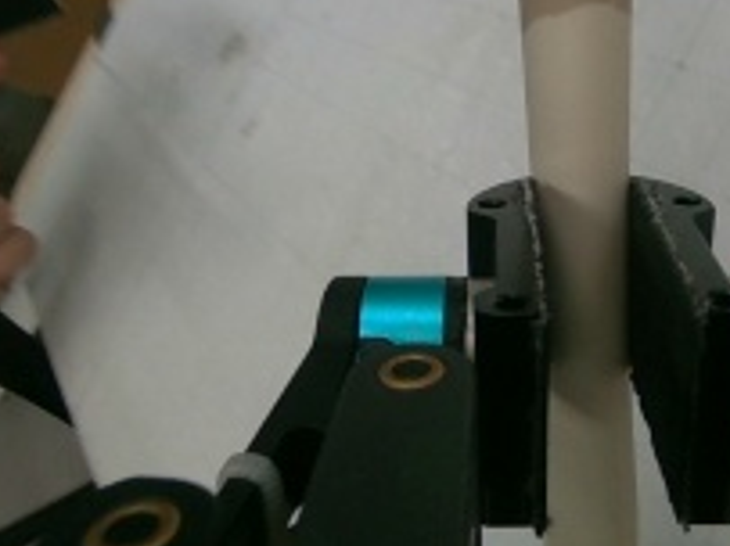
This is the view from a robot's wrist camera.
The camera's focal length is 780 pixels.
Range to the point at <124, 310>?
Answer:
I'd say 13.9 inches.
which of the point at <109, 73> and the point at <77, 368> does the camera see from farther away
Answer:
It's the point at <109, 73>.
is the point at <397, 220> behind the point at <278, 55> depth-wise
Answer:
No
Q: distance between the point at <109, 73> and the point at <368, 192>?
Answer:
I'd say 11.0 inches.
The point at <379, 127> closer than 4 inches to the lens?
Answer:
No
